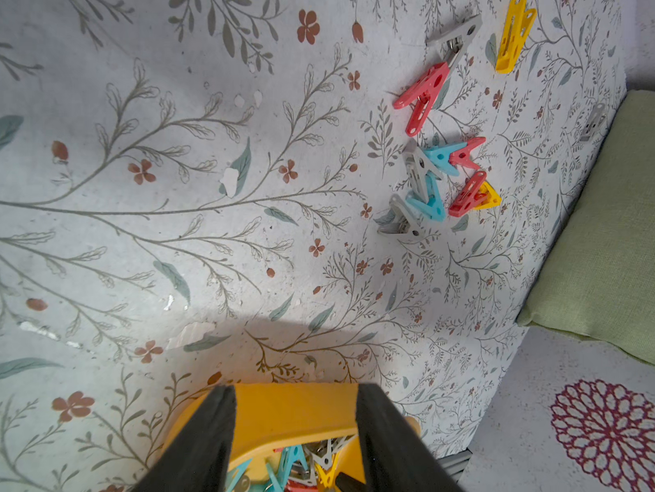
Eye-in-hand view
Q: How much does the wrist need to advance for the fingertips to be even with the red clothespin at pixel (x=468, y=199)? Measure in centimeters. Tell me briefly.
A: Something like 21.9 cm.
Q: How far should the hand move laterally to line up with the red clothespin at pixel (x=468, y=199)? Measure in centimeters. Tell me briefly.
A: Should be 17.7 cm to the right.
